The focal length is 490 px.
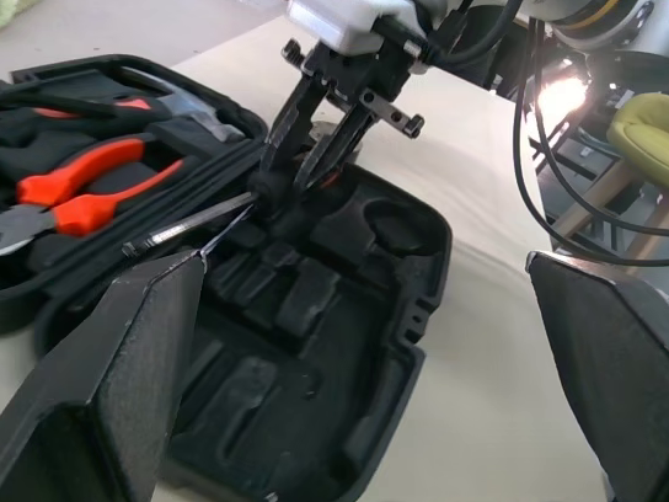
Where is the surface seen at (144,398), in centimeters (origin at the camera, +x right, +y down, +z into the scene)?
(-2.7, 2.1, 6.9)

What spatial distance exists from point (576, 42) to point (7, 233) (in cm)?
34.7

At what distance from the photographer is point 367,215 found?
1.067 feet

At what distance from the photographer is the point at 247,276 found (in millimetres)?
244

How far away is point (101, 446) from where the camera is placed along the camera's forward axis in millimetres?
60

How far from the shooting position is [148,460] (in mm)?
71

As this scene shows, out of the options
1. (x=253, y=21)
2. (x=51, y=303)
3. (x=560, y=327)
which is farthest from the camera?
(x=253, y=21)

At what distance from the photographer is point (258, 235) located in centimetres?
26.3

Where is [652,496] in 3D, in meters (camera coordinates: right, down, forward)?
(0.043, 0.033, 0.066)

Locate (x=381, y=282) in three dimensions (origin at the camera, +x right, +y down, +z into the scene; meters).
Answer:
(0.027, 0.018, 0.280)

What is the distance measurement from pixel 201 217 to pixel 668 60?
1.014ft

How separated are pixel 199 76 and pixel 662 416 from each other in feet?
1.383

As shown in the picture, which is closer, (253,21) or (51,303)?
(51,303)

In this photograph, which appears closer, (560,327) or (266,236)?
(560,327)

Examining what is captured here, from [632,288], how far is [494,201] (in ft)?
1.229

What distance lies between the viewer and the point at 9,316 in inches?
7.31

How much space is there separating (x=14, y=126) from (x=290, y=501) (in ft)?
0.787

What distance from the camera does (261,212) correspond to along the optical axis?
0.897 feet

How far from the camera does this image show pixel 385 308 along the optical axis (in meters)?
0.269

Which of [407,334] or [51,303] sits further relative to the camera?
[407,334]

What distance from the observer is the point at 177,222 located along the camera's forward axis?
0.774ft

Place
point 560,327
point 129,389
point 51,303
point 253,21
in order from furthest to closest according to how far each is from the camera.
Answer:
point 253,21, point 51,303, point 560,327, point 129,389

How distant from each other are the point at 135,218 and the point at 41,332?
77 mm
